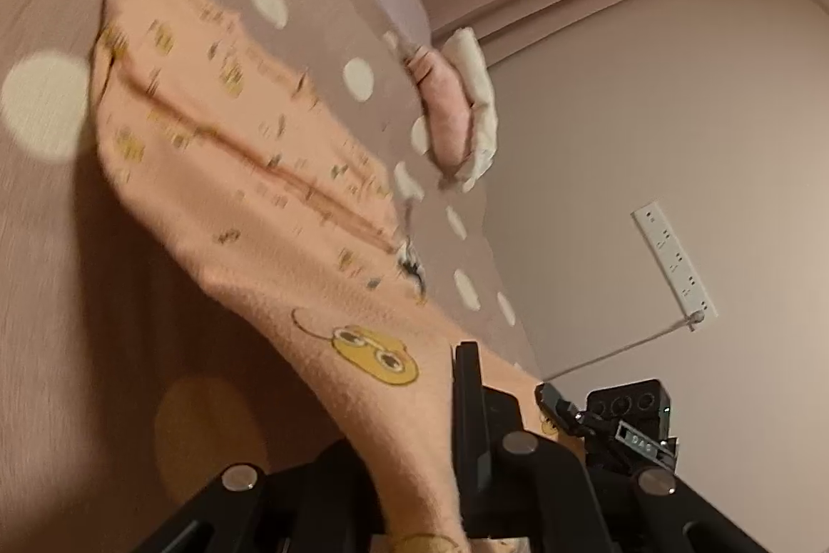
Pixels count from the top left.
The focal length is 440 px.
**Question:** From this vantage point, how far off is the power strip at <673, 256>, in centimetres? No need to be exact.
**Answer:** 119 centimetres or so.

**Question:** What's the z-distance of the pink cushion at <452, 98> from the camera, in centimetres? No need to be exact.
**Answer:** Roughly 76 centimetres.

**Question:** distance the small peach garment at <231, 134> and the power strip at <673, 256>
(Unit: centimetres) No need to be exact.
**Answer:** Roughly 122 centimetres in a straight line.

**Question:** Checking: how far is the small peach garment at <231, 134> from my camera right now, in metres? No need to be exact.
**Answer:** Its depth is about 0.29 metres.

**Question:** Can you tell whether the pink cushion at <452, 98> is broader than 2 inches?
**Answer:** yes

